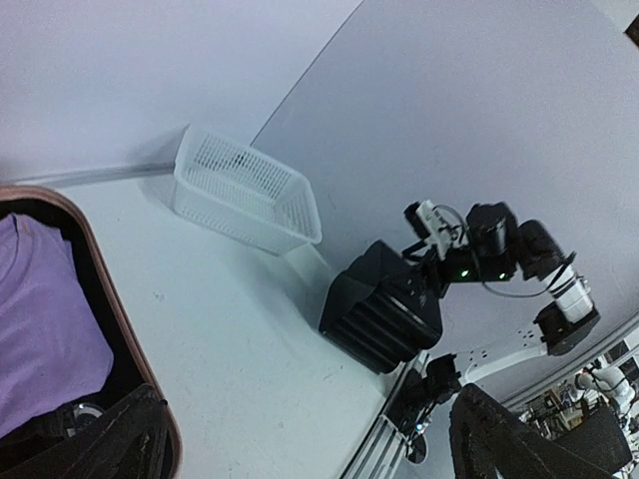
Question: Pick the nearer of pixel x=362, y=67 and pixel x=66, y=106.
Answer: Pixel x=66, y=106.

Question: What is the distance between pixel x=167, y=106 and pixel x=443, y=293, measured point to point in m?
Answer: 0.625 metres.

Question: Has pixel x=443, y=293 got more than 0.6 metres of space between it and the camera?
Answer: No.

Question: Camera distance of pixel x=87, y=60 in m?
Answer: 0.399 metres.

